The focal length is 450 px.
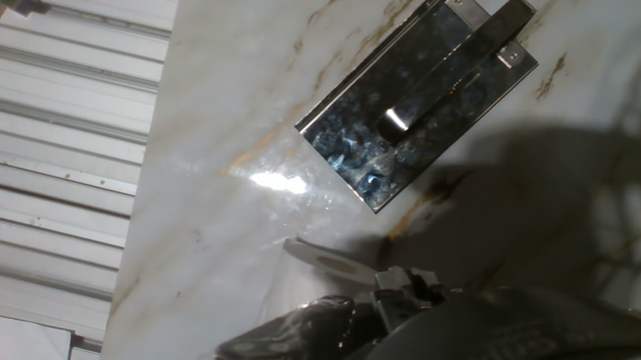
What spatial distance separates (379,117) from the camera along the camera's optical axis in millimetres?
378

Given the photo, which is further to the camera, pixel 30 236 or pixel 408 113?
pixel 30 236

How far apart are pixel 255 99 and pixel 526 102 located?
228 millimetres

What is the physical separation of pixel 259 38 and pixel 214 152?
0.344 feet

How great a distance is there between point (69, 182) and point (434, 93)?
312mm

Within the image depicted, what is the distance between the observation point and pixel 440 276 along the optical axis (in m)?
0.382

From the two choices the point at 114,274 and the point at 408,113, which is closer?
the point at 408,113

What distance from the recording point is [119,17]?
39.1 centimetres

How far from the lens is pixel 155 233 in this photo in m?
0.389

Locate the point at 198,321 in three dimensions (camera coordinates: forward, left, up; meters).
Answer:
(0.388, 0.109, -0.118)

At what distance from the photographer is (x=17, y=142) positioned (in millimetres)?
393

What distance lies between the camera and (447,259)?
0.383 metres

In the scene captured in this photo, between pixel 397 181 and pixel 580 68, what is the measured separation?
18.0 cm

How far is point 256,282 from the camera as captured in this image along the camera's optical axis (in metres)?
0.386

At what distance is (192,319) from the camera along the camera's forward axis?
38.8 cm

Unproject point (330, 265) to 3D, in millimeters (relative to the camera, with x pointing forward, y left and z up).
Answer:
(330, -2, -60)

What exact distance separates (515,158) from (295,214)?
0.191 m

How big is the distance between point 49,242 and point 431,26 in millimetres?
373

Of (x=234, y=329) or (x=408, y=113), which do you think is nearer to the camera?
(x=408, y=113)

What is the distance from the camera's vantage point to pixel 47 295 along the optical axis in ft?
1.287

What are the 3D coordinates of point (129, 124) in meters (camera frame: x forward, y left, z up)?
(0.390, 0.169, 0.050)
